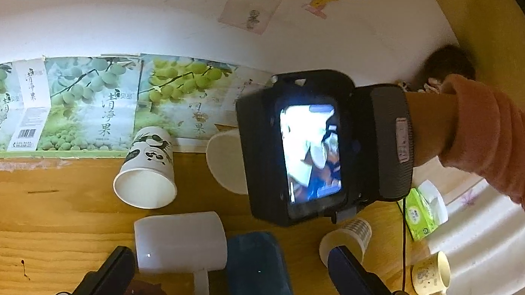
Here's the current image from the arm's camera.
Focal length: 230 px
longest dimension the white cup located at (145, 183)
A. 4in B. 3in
A

